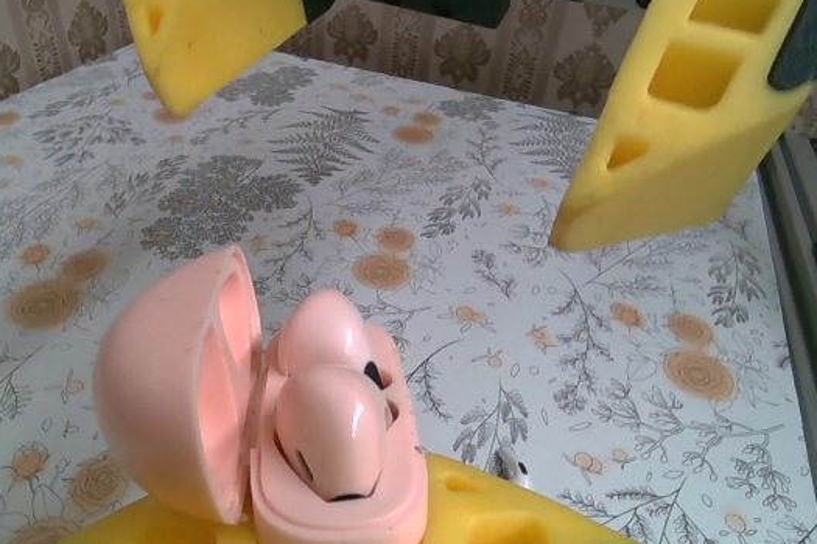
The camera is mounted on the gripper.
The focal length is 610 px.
Q: Not the pixel distance, the real one: how far is the charging case seen at (346,533) from the earbuds seen at (330,429) in meters? Roughly is fine.
A: 0.01
